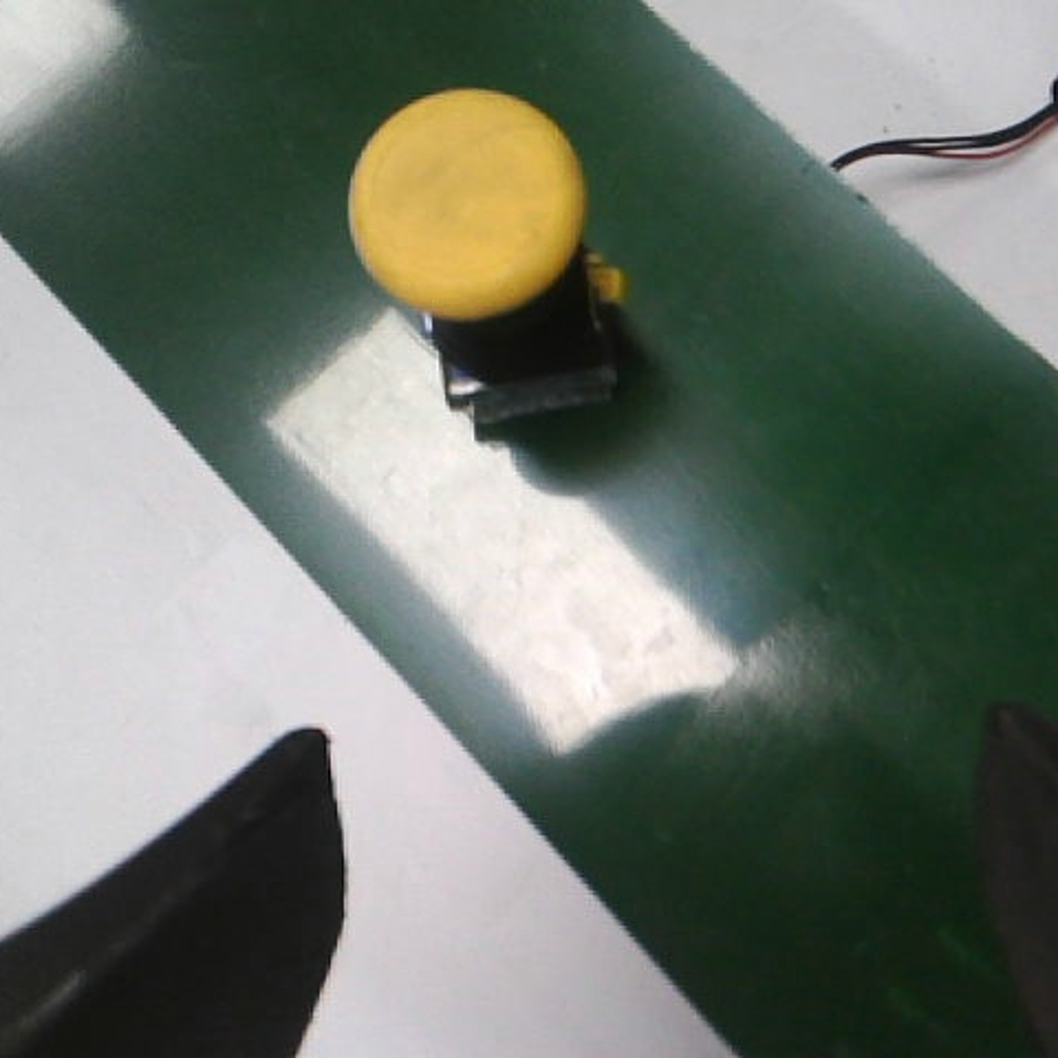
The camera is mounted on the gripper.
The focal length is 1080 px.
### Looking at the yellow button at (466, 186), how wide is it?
34 millimeters

